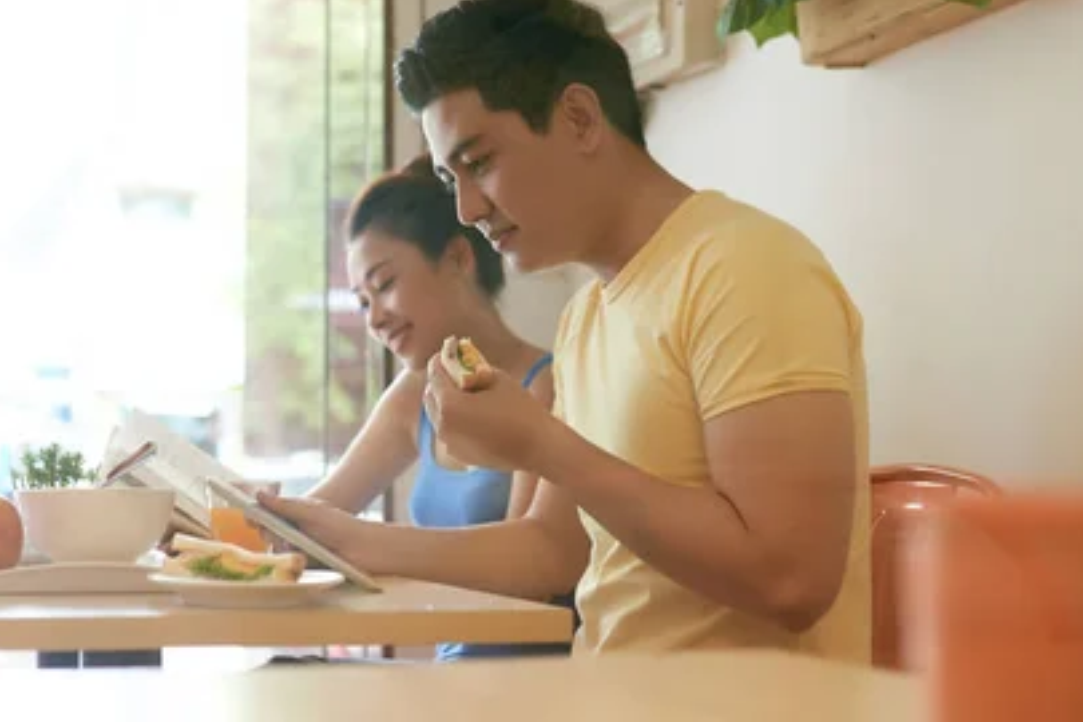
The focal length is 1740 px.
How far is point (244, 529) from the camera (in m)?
1.514
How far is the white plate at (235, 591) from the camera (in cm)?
121.0
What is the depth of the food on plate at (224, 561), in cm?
125.0
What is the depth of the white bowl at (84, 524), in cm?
136.6
